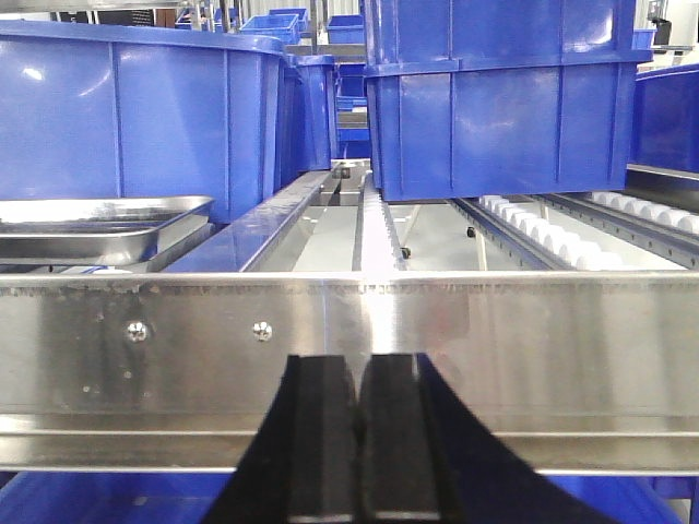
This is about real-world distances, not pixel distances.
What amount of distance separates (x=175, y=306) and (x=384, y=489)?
187 mm

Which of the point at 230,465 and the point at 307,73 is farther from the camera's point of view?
the point at 307,73

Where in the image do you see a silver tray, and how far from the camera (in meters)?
(99, 224), 0.476 meters

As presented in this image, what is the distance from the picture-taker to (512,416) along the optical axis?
0.248 meters

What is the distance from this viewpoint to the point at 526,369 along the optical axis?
0.805 ft

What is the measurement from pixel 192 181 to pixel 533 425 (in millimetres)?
383

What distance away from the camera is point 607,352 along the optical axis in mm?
243

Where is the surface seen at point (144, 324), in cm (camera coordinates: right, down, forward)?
(-9.1, 3.6, 24.3)

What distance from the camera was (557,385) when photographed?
0.808ft

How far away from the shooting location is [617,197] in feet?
2.240

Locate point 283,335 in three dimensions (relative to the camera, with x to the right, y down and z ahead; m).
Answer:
(-0.029, 0.042, 0.245)

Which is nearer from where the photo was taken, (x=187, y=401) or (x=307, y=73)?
(x=187, y=401)

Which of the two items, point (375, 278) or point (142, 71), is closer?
point (375, 278)

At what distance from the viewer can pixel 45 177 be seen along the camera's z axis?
1.643 feet

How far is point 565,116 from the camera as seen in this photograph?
26.92 inches

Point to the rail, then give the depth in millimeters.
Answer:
(524, 349), 244 millimeters

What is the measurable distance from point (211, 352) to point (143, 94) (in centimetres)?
33.2

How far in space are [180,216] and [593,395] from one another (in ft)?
0.996

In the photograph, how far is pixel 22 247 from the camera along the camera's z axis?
0.361 m
